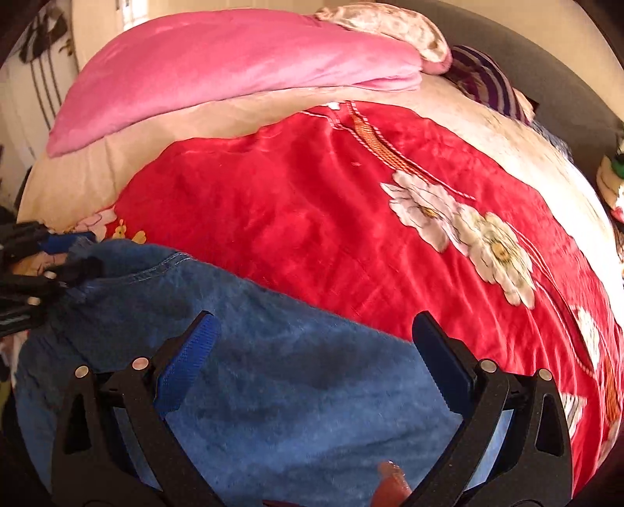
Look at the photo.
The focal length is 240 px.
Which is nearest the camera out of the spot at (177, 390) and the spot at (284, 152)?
spot at (177, 390)
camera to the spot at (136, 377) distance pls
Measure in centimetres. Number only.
5.3
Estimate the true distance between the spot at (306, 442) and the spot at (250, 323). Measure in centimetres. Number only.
7.3
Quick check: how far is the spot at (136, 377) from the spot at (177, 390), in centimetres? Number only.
1.7
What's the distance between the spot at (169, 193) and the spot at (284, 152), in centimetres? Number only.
12.6
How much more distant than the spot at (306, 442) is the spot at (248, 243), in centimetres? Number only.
6.7
